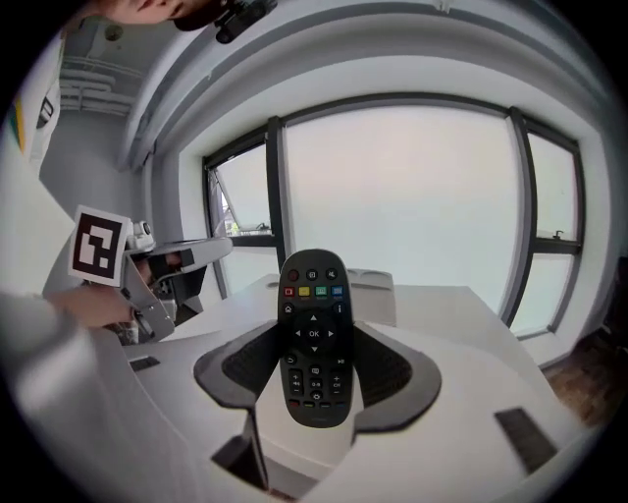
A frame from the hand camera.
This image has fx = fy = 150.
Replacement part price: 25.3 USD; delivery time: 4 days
How far is the spot at (378, 290) from where the picture was taken? (Unit: centimetres)

The camera is 36.2 cm from the spot at (378, 290).

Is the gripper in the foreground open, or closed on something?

The gripper is closed on a remote control.

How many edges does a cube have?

A cube has 12 edges.

Distance of the spot at (298, 266) from the lens? (Unit: centimetres)

Estimated at 10.9 cm.

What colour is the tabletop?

White

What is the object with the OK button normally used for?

Controlling a TV or media box

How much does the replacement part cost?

The replacement part costs 25.3 USD.

Tell me the distance from the viewpoint to the black remote control at (315, 334). (Unit: centimetres)

Maybe 9.7 cm.

